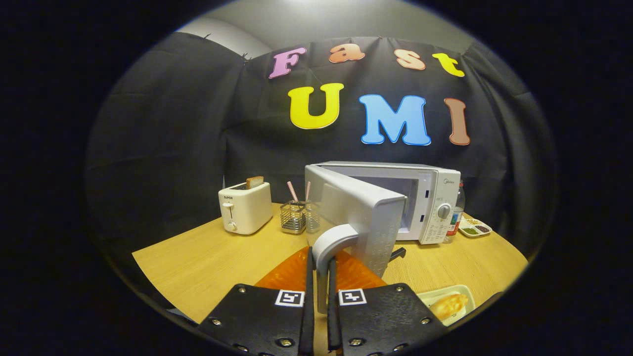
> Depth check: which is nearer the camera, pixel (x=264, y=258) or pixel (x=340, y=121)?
pixel (x=264, y=258)
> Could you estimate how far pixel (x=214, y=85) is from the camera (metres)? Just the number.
0.631
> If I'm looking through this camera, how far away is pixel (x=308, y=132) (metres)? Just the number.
0.755
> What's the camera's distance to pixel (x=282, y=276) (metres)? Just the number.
0.088
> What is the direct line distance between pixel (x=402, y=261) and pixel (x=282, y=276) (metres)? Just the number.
0.355
